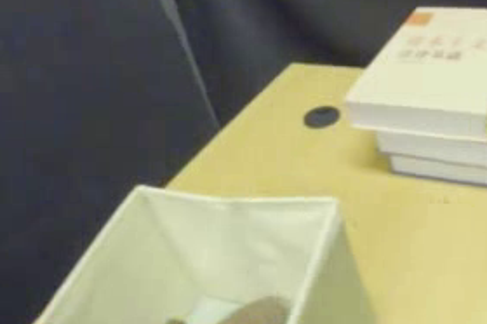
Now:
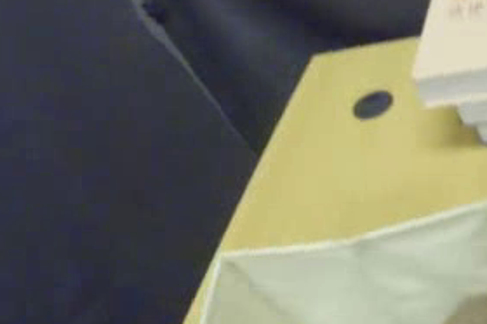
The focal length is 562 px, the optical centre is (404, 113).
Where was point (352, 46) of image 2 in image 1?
[327, 63]
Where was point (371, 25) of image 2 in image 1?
[345, 48]
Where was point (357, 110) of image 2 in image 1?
[307, 118]
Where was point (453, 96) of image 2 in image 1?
[373, 124]
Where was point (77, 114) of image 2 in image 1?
[76, 59]
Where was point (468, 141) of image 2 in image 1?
[382, 167]
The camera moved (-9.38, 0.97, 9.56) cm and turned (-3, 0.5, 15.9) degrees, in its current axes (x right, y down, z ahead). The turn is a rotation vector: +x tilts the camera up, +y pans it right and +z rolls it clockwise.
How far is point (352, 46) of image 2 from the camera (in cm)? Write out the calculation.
In image 1: (327, 63)
Lens distortion: too large to triangulate
Estimated depth ≈ 91.3 cm
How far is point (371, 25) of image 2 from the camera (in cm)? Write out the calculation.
In image 1: (345, 48)
Lens distortion: too large to triangulate
Estimated depth ≈ 85.4 cm
